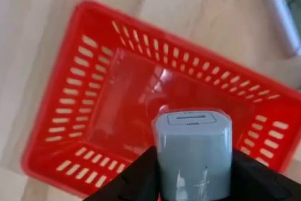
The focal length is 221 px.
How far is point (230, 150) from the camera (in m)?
0.09
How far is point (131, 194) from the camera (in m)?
0.06
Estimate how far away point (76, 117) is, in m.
0.17
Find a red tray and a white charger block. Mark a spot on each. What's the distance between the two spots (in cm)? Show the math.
Red tray: at (94, 102), depth ≈ 18.4 cm
White charger block: at (192, 156), depth ≈ 8.3 cm
Offset in the image plane ≈ 7.9 cm
Depth offset = 18.4 − 8.3 = 10.1 cm
Distance = √(offset in the image plane² + depth offset²) = √(7.9² + 10.1²) = 12.8 cm
